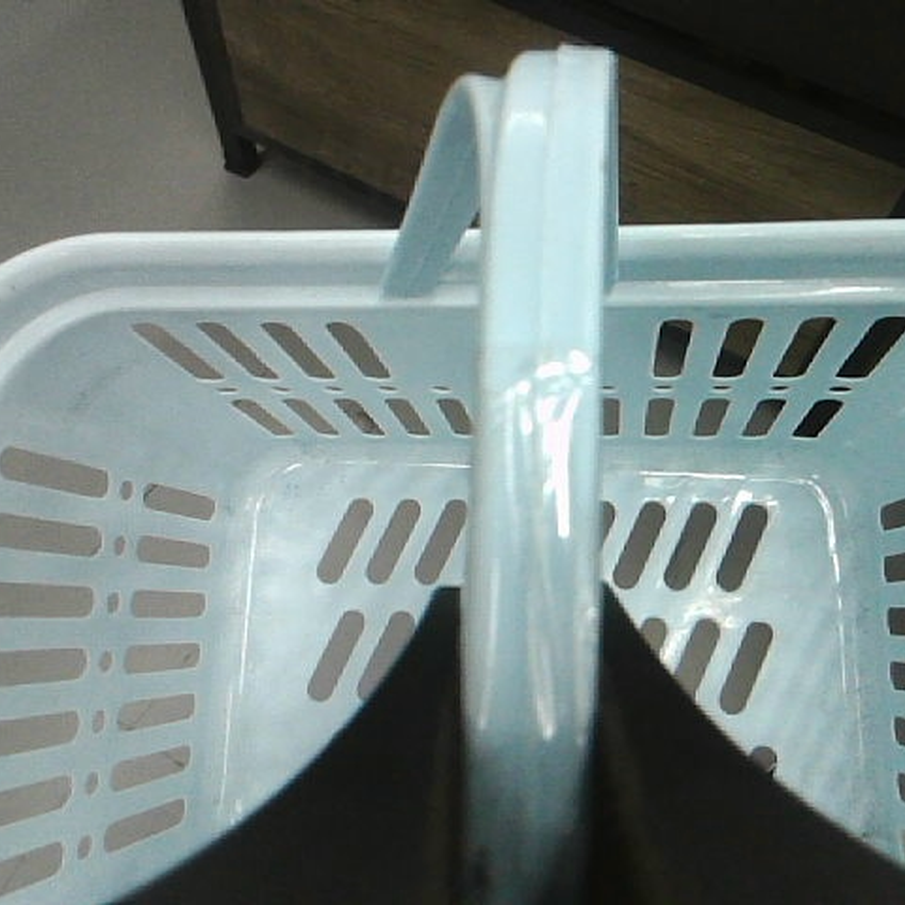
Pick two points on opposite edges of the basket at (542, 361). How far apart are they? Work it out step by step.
Real span ≈ 8.6 cm
Endpoints: (542, 55), (543, 858)
Apparent span = sqrt((543 - 542)^2 + (858 - 55)^2) = 803 px
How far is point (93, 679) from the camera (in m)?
0.268
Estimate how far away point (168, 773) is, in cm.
30.3
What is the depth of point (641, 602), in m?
0.326
